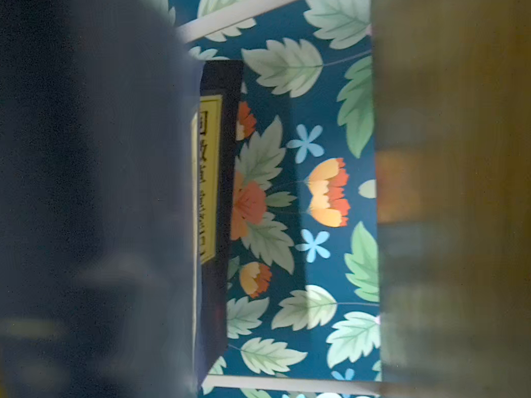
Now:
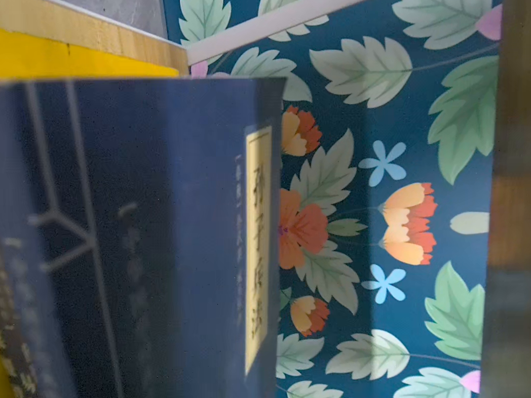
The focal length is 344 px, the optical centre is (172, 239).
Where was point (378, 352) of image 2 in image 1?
[312, 304]
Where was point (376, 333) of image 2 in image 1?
[310, 288]
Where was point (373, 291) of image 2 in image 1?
[305, 252]
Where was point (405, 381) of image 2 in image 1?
[334, 326]
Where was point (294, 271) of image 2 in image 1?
[240, 241]
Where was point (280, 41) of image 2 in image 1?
[218, 42]
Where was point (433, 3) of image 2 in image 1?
[334, 12]
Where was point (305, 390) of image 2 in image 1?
[256, 346]
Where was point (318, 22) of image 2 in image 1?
[247, 25]
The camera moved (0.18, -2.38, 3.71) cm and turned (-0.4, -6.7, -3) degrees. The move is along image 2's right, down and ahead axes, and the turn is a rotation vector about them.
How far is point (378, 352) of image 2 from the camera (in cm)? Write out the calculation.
Match in image 1: (312, 304)
Lens distortion: small, but non-square pixels can throw off triangulation
Depth by eye ≈ 30.7 cm
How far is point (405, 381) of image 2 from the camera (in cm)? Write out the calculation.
Match in image 1: (334, 326)
Lens distortion: small, but non-square pixels can throw off triangulation
Depth by eye ≈ 30.2 cm
